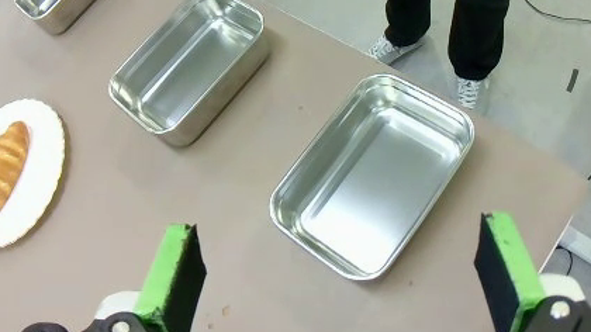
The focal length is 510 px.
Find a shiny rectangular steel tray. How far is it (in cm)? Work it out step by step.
Position in the image: (363, 186)
Endpoints: (314, 253), (430, 94)
Span in the image = √((430 − 314)² + (253 − 94)²) = 197 px
Physical span ≈ 19.1 cm
Depth = focal length × physical span ÷ span in the image = 510 × 19.1 ÷ 197 = 49.4 cm
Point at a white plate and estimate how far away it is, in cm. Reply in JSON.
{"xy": [38, 180], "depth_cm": 58.3}
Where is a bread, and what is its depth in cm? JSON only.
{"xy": [0, 162], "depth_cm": 58.5}
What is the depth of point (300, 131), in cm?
55.0
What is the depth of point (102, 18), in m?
0.723
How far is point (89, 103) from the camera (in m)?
0.642
